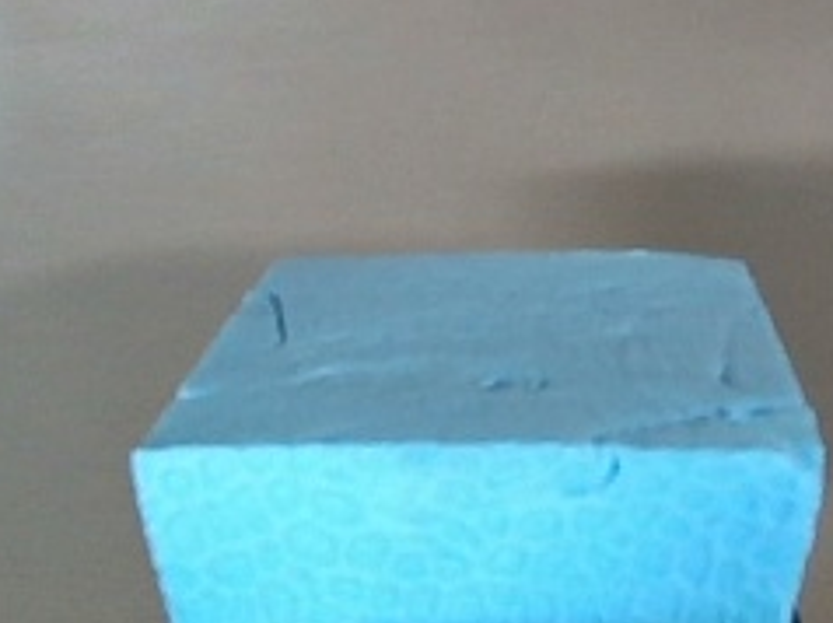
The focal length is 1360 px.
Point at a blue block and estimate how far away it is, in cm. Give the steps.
Position in the image: (481, 512)
Edge pixels: (169, 619), (789, 619)
Span in pixels = 789 - 169 = 620 px
Real span ~ 5.5 cm
Depth = focal length * real span / span in pixels = 1360 * 5.5 / 620 = 12.1 cm
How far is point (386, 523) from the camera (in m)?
0.116
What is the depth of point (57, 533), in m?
0.257
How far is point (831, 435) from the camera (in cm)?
25.9
